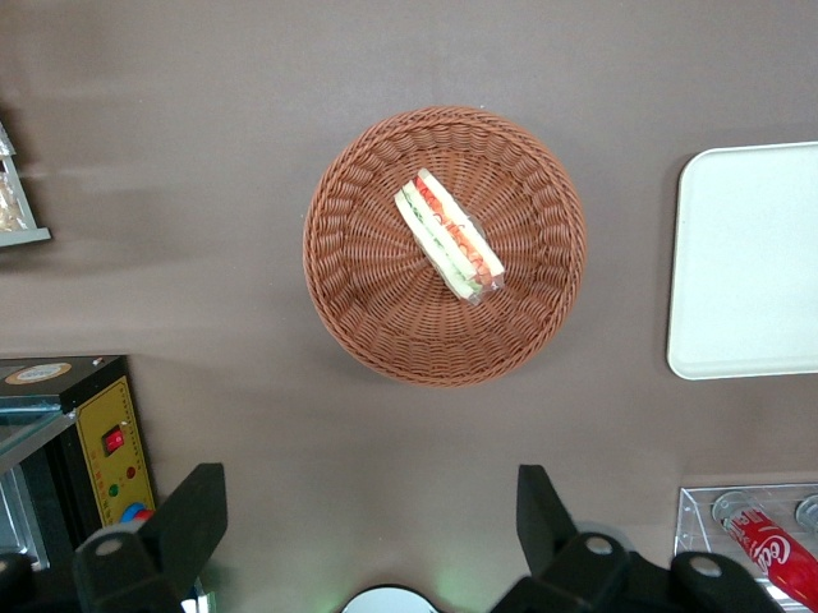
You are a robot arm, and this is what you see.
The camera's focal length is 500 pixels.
Locate any basket and estimate the distance from the camera (mm). Write "null" for anything that's not in the picture. -> <371, 294>, 568 mm
